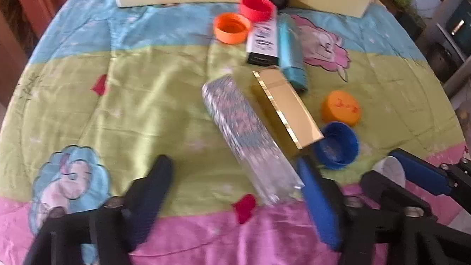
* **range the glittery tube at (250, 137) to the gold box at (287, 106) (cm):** 3
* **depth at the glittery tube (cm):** 12
